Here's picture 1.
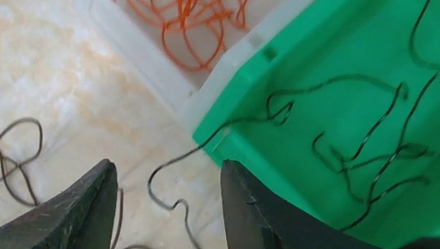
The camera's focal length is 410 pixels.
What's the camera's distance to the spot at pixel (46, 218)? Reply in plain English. Relative to the camera, the spot at pixel (46, 218) sits at a depth of 0.087 m.
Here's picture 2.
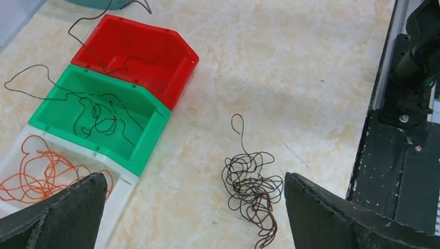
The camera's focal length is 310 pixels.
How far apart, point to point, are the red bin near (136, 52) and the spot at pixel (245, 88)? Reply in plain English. The red bin near (136, 52) and the spot at pixel (245, 88) are 0.219 m apart.
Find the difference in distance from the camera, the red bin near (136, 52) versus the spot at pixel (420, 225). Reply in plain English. The depth of the red bin near (136, 52) exceeds that of the spot at pixel (420, 225) by 0.135 m.
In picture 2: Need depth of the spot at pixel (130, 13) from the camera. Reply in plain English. The spot at pixel (130, 13) appears at a camera distance of 0.654 m.
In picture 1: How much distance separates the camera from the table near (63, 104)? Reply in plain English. The table near (63, 104) is at a depth of 0.285 m.
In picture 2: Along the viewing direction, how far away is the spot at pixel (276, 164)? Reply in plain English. The spot at pixel (276, 164) lies at roughly 0.497 m from the camera.
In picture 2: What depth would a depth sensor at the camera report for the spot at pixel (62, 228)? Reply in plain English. The range from the camera to the spot at pixel (62, 228) is 0.097 m.
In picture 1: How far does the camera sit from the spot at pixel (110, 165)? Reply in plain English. Relative to the camera, the spot at pixel (110, 165) sits at a depth of 0.135 m.
